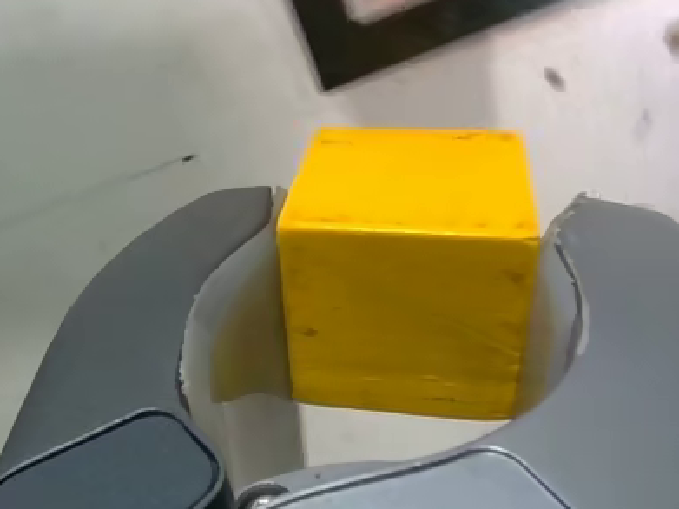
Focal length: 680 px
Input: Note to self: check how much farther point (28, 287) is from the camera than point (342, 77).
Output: Point (28, 287) is 41 mm farther back.
